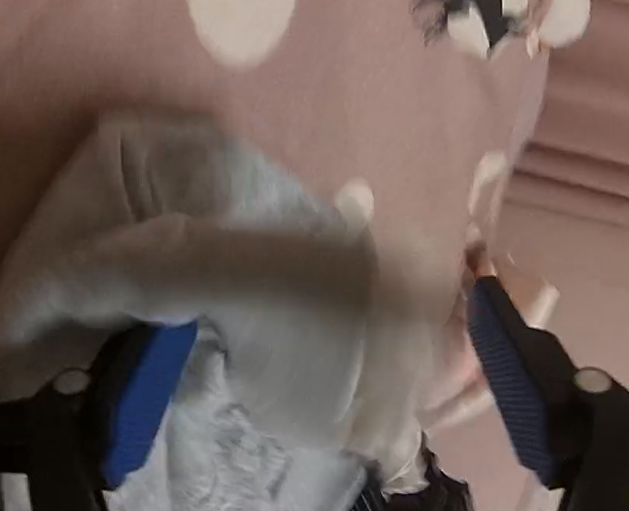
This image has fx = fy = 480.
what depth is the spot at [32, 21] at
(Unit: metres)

0.106 m.

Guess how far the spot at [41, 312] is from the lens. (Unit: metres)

0.097 m.

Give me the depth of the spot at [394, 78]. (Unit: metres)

0.271 m.

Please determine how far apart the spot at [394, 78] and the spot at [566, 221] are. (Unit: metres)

1.444 m.

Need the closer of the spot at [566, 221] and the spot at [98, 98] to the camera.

The spot at [98, 98].

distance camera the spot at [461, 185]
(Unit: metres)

0.427 m.

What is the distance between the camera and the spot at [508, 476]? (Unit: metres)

1.209 m.

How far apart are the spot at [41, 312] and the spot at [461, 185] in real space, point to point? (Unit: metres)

0.391 m.

